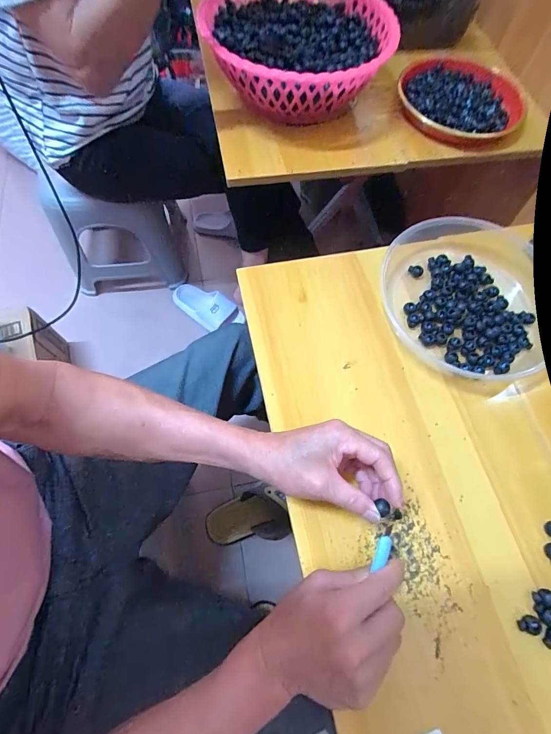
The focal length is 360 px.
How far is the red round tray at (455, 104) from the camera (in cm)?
64.0
